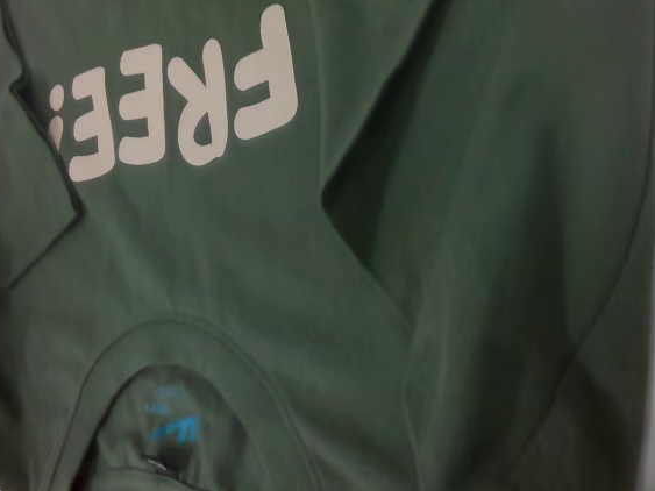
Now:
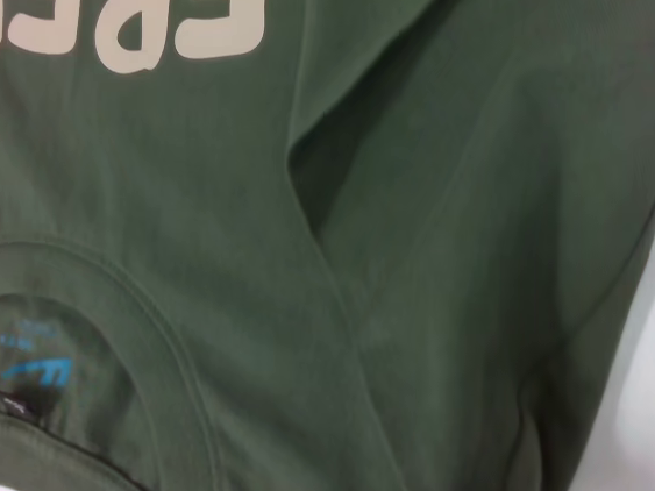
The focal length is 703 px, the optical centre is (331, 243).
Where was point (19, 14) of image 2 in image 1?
[124, 138]
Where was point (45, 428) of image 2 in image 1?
[184, 481]
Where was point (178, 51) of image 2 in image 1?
[238, 136]
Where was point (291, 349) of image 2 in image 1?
[362, 373]
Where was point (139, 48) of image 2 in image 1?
[210, 141]
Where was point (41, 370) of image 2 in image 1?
[176, 429]
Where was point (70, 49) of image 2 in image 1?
[162, 155]
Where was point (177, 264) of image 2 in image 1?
[262, 315]
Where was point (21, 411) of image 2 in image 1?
[164, 469]
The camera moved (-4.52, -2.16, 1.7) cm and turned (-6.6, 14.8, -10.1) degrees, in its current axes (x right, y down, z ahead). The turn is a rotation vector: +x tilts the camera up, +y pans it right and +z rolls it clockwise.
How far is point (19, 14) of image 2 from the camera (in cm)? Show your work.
Same point in image 1: (124, 138)
Lens distortion: small
Corrected for the turn = (124, 138) rotated by (6.6, -14.8, 10.1) degrees = (-70, -23)
Parallax in x = -70 - 19 = -89 px
Pixels from centre = -70 - 331 = -401 px
Depth = (focal length * move right - pixels from centre * move ahead) / parallax = (703 * (-4.52) - (-401) * 1.7) / (-89) = (-3177.56 - (-681.7)) / (-89) = -2495.86 / (-89) = 28.0 cm
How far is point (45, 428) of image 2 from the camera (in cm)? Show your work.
Same point in image 1: (184, 481)
Lens distortion: small
Corrected for the turn = (184, 481) rotated by (6.6, -14.8, 10.1) degrees = (-49, 365)
Parallax in x = -49 - 45 = -94 px
Pixels from centre = -49 - 331 = -380 px
Depth = (focal length * move right - pixels from centre * move ahead) / parallax = (703 * (-4.52) - (-380) * 1.7) / (-94) = (-3177.56 - (-646)) / (-94) = -2531.56 / (-94) = 26.9 cm
